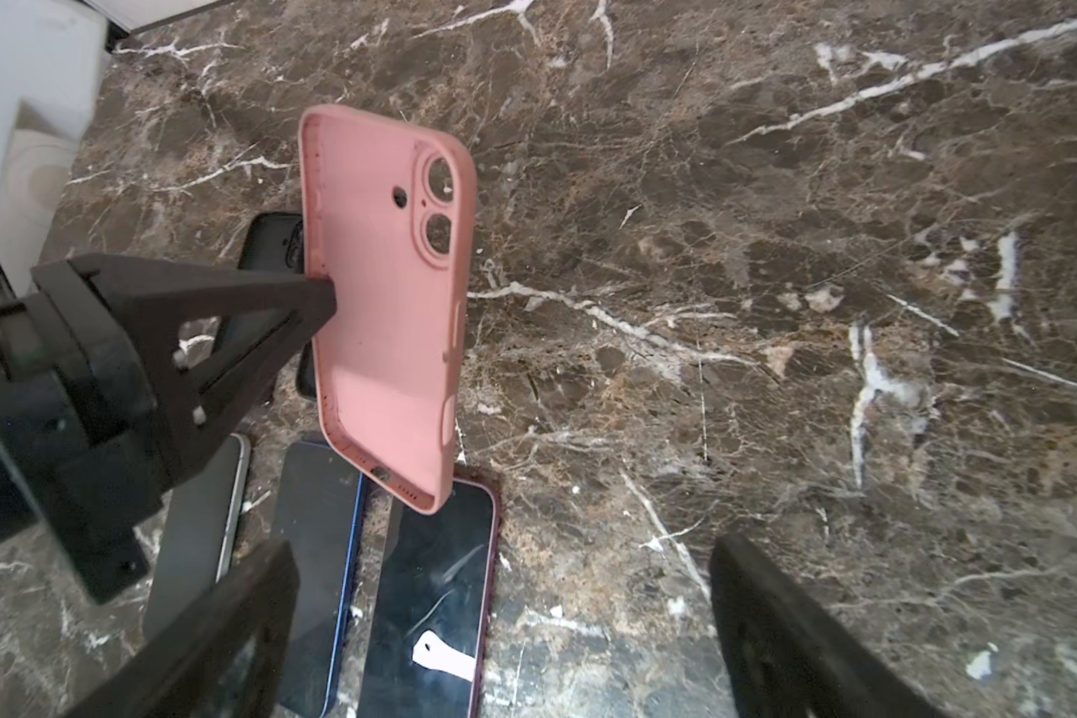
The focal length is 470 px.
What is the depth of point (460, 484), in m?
0.284
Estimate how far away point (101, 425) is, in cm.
11.3
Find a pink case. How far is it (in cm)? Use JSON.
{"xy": [388, 346], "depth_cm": 18.9}
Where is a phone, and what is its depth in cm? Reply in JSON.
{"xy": [426, 643], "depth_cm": 26.9}
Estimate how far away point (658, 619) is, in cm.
23.0
